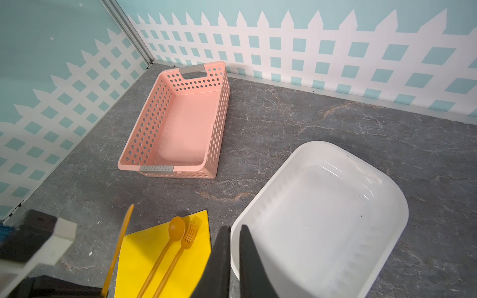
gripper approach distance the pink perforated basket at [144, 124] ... 13.7 in.
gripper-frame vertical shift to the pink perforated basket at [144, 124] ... Down: 2.7 in.
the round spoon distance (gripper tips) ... 11.3 in.
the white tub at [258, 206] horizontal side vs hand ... Right.
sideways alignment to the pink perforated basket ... Left: 9.0 in.
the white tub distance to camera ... 11.3 in.
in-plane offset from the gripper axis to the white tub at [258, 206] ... Right: 1.7 in / down: 5.3 in.
